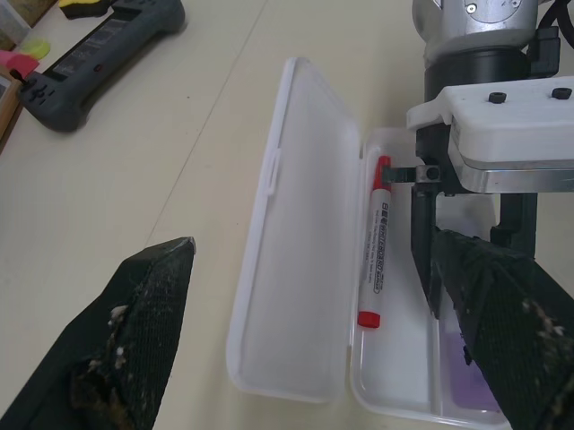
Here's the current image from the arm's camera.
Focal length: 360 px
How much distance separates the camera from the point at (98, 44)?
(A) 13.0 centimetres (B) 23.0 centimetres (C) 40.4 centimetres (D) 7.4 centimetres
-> (C)
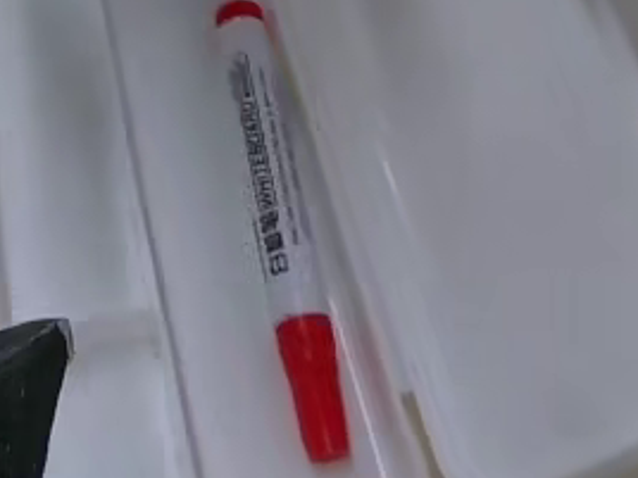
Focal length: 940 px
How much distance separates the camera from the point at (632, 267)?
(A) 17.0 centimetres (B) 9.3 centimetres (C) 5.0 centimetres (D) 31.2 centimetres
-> (A)
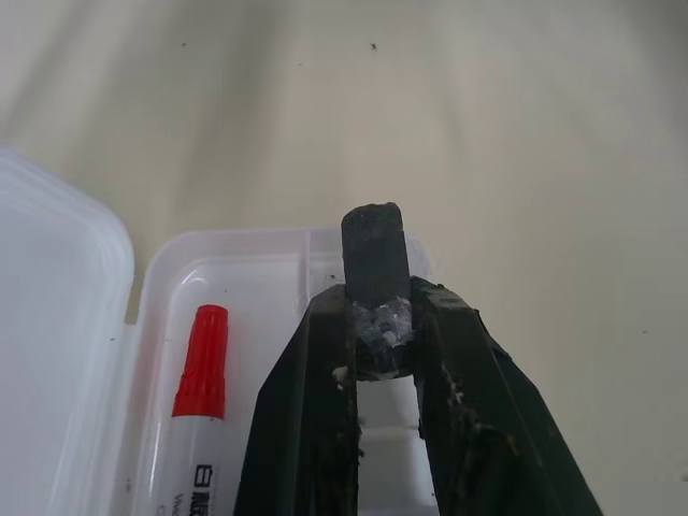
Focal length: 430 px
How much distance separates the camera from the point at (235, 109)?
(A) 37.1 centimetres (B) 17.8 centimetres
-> (B)
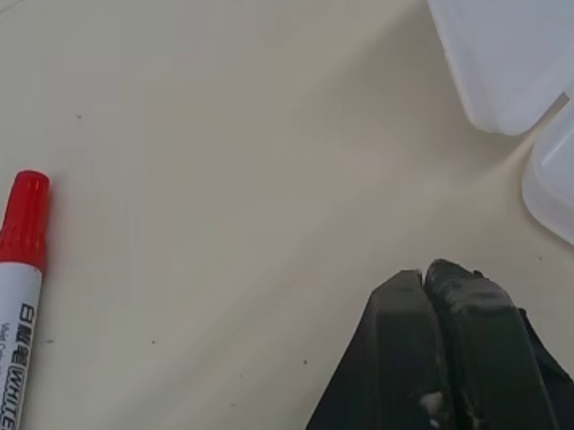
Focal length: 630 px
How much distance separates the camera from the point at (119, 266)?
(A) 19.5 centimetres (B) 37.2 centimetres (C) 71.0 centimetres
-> (A)
